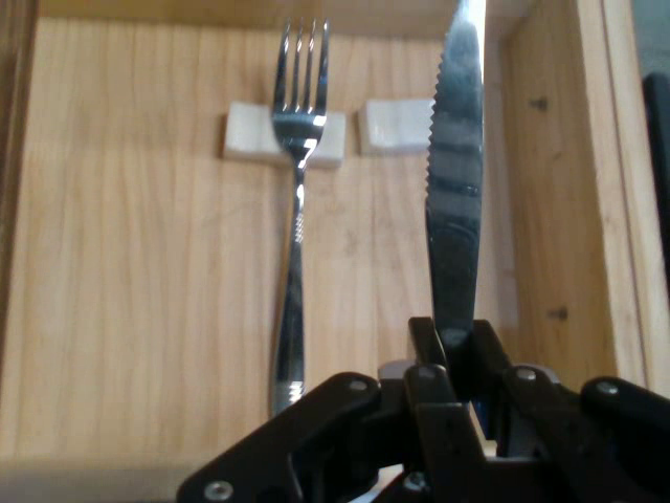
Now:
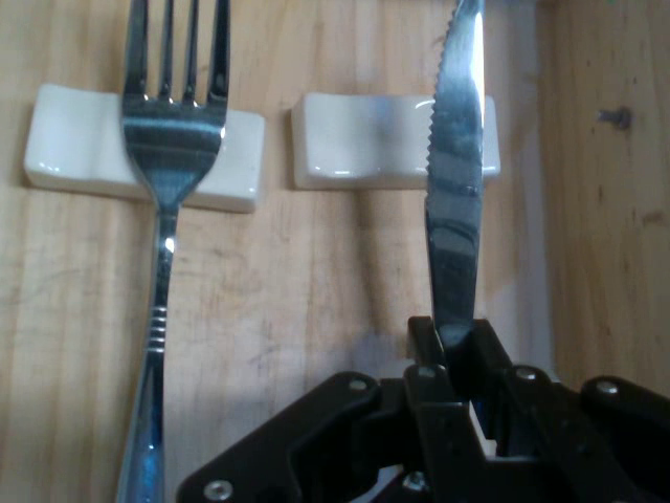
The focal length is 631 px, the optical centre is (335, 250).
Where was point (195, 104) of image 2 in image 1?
[309, 110]
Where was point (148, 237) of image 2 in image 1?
[286, 183]
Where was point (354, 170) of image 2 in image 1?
[395, 143]
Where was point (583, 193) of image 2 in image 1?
[527, 150]
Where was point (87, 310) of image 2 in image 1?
[256, 223]
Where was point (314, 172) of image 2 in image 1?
[373, 144]
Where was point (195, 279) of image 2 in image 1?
[311, 208]
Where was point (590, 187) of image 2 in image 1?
[531, 146]
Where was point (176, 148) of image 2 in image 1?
[300, 134]
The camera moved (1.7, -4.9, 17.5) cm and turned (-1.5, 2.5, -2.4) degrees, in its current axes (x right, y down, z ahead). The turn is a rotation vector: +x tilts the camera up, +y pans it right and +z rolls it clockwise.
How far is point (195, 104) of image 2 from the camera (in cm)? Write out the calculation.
Same point in image 1: (309, 110)
Lens distortion: small
With the camera's turn undone = (309, 110) rotated by (1.5, -2.5, 2.4) degrees = (287, 91)
Shift in x = 287 - 195 = 92 px
Pixels from centre = 287 - 335 = -48 px
Depth = (focal length * move right - pixels from centre * move ahead) / shift = (631 * 1.7 - (-48) * 17.5) / 92 = (1072.7 - (-840)) / 92 = 1912.7 / 92 = 20.8 cm
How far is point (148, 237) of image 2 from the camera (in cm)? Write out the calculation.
Same point in image 1: (286, 183)
Lens distortion: small
With the camera's turn undone = (286, 183) rotated by (1.5, -2.5, 2.4) degrees = (261, 163)
Shift in x = 261 - 148 = 113 px
Pixels from centre = 261 - 335 = -74 px
Depth = (focal length * move right - pixels from centre * move ahead) / shift = (631 * 1.7 - (-74) * 17.5) / 113 = (1072.7 - (-1295)) / 113 = 2367.7 / 113 = 21.0 cm
